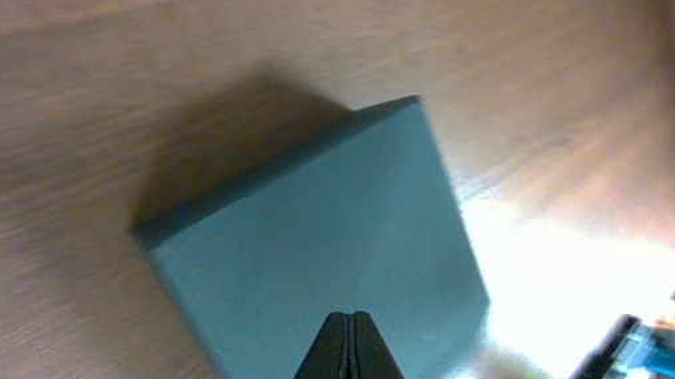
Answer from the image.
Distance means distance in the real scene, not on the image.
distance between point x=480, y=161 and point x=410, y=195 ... 7.7 inches.
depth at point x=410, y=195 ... 11.8 inches.
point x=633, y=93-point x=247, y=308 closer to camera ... Point x=247, y=308.
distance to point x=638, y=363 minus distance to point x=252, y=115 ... 12.4 inches.
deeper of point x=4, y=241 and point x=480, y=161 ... Point x=480, y=161.
